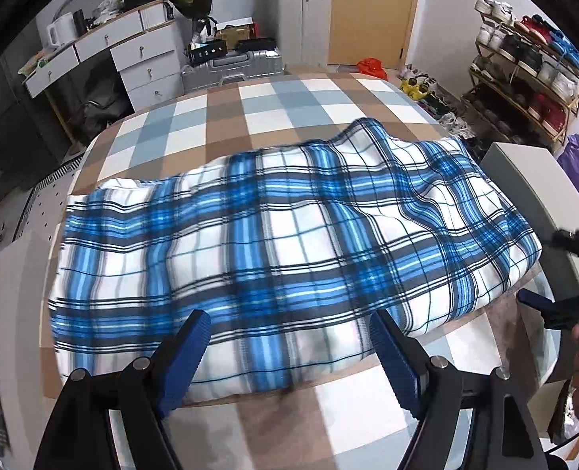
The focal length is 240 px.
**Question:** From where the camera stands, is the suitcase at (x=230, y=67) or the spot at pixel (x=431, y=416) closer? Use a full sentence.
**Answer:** Weighing the suitcase at (x=230, y=67) against the spot at pixel (x=431, y=416) for camera distance, the nearer is the spot at pixel (x=431, y=416).

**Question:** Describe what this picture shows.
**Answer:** A plaid cloth lies spread over a table with a checked covering, with gripper fingers in front and drawers and a shoe rack in the background.

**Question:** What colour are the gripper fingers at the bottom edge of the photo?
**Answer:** The gripper fingers are black.

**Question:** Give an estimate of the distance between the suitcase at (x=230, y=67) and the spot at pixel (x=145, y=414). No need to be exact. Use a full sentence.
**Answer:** The Euclidean distance from the suitcase at (x=230, y=67) to the spot at pixel (x=145, y=414) measures 45 inches.

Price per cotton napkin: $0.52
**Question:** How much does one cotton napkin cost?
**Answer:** $0.52

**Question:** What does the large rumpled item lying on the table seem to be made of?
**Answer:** Woven fabric

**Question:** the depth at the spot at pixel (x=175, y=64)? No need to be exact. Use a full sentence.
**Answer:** The spot at pixel (x=175, y=64) has a depth from the camera of 35 inches.

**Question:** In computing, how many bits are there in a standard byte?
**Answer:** A standard byte has eight bits.

